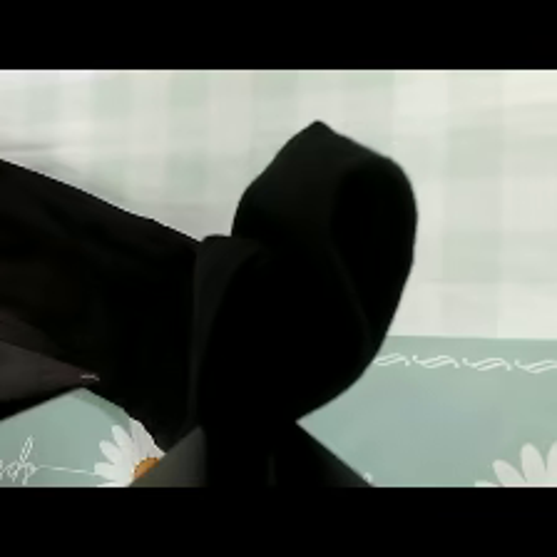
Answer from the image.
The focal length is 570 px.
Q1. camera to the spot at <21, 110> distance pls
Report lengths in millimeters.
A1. 576 millimeters

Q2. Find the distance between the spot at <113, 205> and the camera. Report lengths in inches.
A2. 20.7 inches

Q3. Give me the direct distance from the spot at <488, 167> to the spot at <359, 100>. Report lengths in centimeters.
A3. 11.4 centimeters

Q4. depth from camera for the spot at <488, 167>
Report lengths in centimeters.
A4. 42.7 centimeters

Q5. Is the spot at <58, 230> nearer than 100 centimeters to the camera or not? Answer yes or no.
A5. yes

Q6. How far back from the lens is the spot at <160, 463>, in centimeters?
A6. 14.3 centimeters

